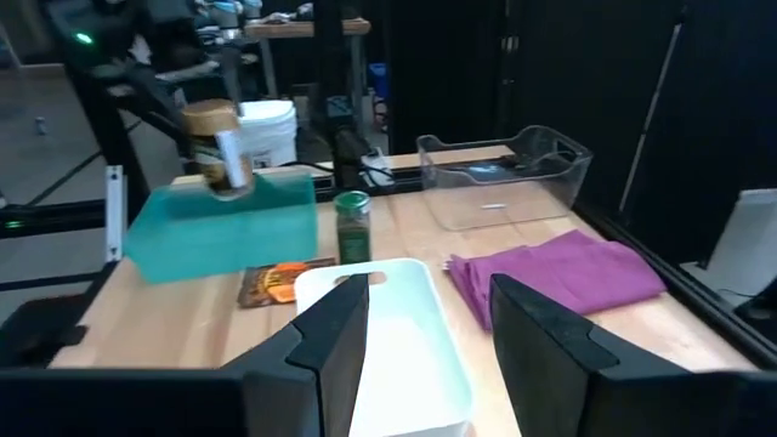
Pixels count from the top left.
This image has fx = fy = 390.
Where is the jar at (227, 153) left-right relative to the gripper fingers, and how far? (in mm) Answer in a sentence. Taken left-right from the claw, the jar at (227, 153) is located 197 mm left.
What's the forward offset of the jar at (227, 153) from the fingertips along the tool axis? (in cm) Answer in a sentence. Along the gripper's pointing direction, the jar at (227, 153) lies ahead of the fingertips by 35.1 cm.
